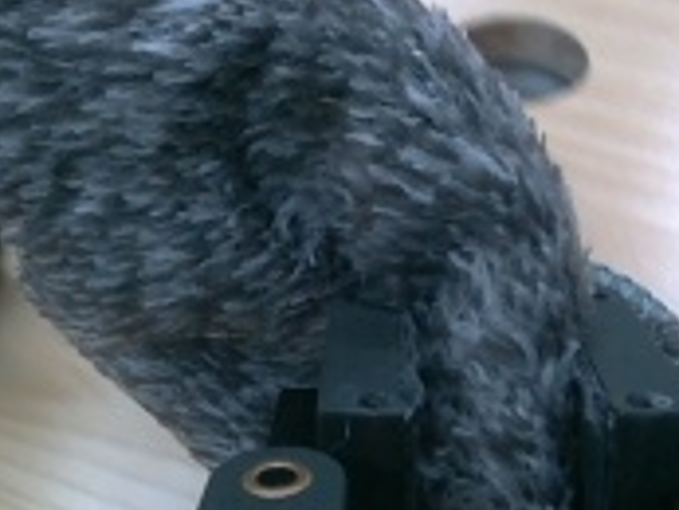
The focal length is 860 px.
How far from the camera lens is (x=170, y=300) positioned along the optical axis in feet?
0.364

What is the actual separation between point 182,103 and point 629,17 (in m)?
0.238

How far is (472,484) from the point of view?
3.31 inches

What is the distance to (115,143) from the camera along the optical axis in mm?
104

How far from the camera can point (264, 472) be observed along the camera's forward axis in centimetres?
7.4

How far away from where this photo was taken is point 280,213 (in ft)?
0.350

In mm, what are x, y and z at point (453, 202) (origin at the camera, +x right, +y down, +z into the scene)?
(12, -6, 91)

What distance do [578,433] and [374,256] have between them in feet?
0.096

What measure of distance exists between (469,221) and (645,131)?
0.598ft

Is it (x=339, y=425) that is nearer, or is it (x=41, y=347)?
(x=339, y=425)

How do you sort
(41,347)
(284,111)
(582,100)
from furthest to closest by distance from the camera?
(582,100) > (41,347) > (284,111)

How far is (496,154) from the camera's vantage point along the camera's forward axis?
0.298 feet

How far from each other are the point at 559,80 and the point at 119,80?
0.208 meters

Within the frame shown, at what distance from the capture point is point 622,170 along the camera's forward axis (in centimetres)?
24.1

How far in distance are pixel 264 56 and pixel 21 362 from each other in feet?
0.459

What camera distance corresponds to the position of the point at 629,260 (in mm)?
217

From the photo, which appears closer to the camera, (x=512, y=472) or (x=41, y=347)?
(x=512, y=472)

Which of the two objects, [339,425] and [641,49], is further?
[641,49]

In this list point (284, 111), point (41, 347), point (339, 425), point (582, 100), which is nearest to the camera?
point (339, 425)

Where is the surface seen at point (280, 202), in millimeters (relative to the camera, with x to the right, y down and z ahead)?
(-7, -6, 107)

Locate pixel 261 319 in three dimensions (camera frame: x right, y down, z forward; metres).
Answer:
(-0.010, 0.008, 0.110)

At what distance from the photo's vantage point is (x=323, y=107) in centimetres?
9.7
